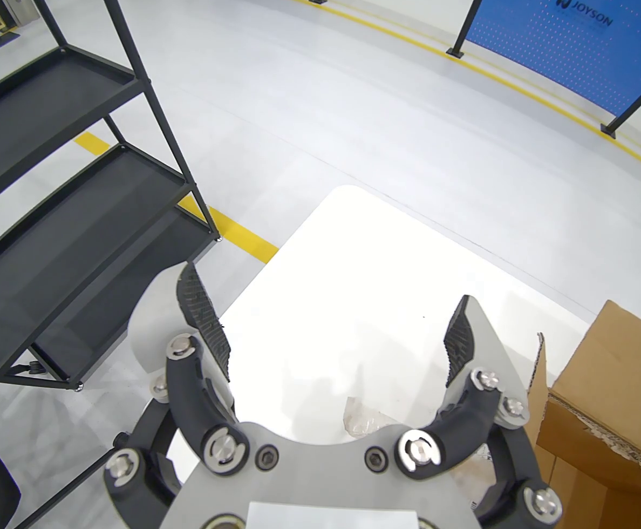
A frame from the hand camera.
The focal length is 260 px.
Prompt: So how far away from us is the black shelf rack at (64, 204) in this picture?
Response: It's roughly 81cm from the lens.

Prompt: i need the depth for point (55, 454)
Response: That's 74cm.

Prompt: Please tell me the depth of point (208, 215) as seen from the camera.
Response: 101cm or so.

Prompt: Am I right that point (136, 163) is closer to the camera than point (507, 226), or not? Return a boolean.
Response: True

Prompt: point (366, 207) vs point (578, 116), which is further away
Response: Point (578, 116).

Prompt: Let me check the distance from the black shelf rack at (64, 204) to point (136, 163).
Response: About 27cm, straight-line.

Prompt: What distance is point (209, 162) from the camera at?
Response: Around 137cm.

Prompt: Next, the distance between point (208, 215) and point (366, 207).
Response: Close to 71cm.

